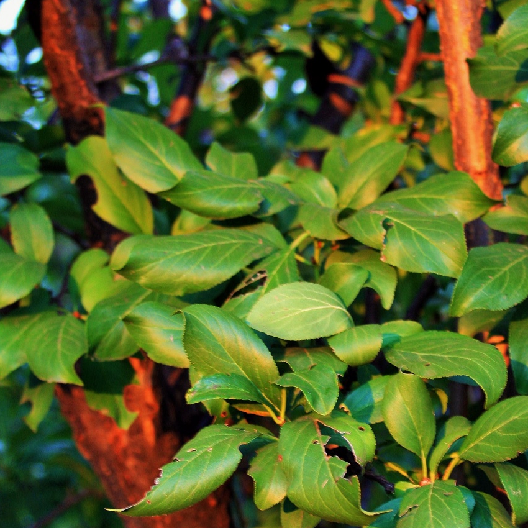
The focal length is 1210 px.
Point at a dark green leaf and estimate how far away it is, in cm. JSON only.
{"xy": [187, 258], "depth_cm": 58.2}
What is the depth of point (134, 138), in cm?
68.0
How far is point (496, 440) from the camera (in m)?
0.51
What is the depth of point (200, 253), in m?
0.58
